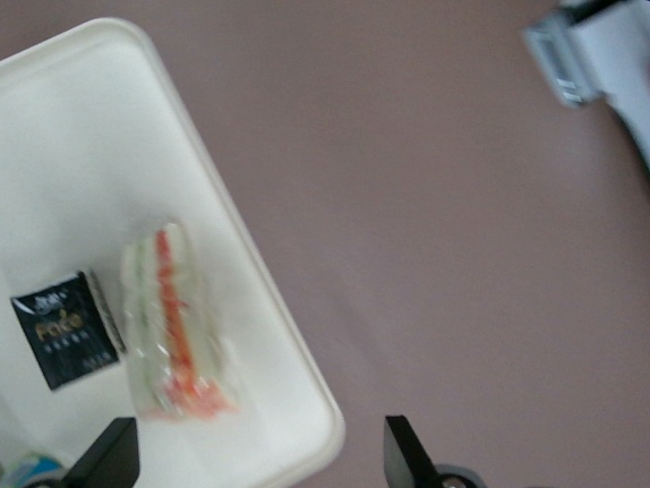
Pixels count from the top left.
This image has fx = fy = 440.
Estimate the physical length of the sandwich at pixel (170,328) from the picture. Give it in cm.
~13.2 centimetres.

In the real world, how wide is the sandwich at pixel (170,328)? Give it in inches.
~2.5 inches.

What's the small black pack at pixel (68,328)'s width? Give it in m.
~0.051 metres.

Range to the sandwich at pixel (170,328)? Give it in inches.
~11.7 inches.

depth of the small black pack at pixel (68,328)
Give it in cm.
~30.7 centimetres.

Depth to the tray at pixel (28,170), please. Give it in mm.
~329 millimetres.

